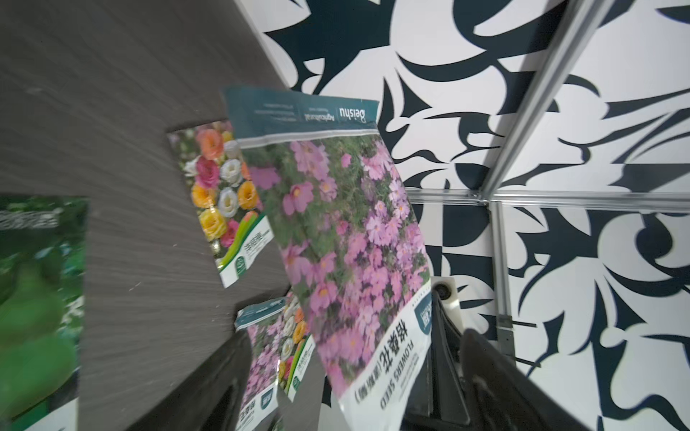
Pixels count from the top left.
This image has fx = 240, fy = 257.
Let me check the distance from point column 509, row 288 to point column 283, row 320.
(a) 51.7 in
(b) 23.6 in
b
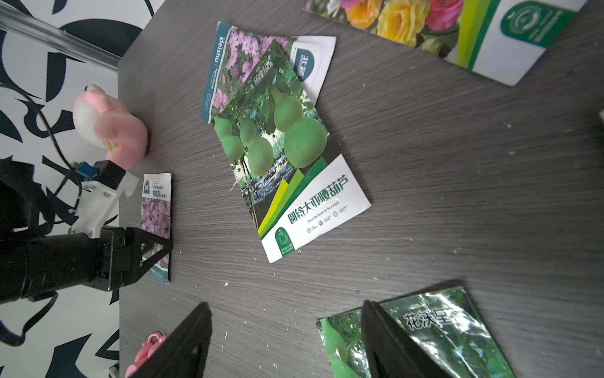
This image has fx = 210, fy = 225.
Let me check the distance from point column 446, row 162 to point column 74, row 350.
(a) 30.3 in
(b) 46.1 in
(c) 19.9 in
a
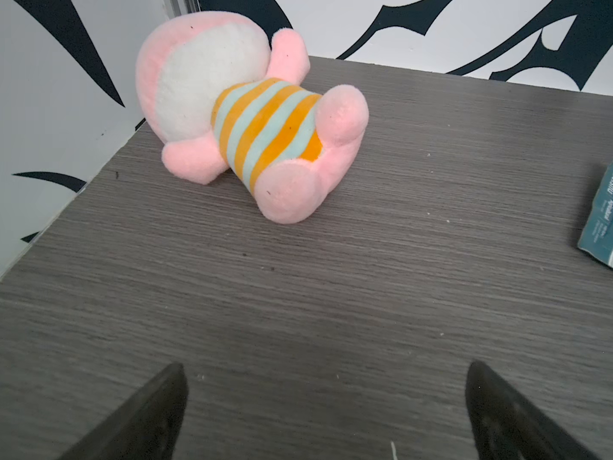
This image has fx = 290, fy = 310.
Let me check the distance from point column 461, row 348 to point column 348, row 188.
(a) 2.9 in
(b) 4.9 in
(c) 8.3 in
b
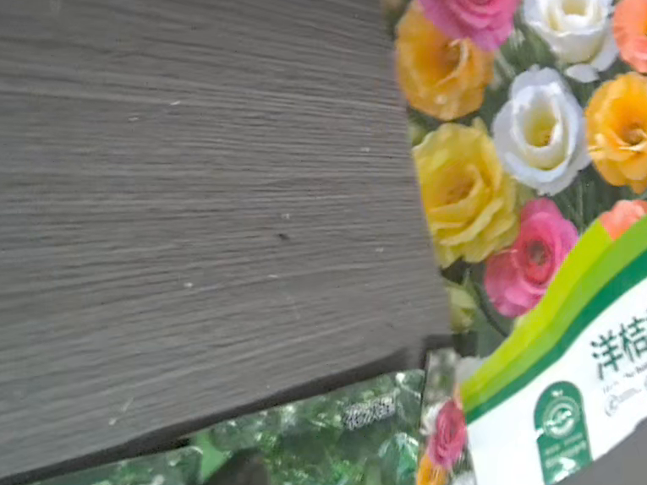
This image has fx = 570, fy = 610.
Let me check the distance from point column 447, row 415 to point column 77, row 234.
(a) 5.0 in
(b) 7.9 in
b
